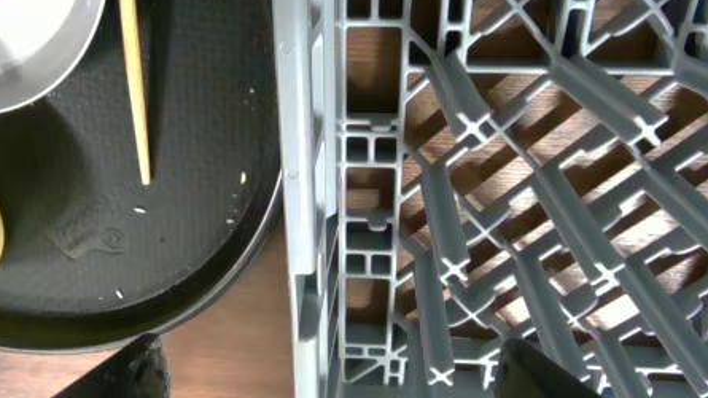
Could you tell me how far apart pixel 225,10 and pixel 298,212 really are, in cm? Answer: 11.9
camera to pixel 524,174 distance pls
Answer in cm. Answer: 26.8
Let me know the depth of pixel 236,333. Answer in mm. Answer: 335
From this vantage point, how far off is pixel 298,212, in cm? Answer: 16.9
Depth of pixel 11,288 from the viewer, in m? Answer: 0.322
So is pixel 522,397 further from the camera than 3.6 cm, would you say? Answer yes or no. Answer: yes
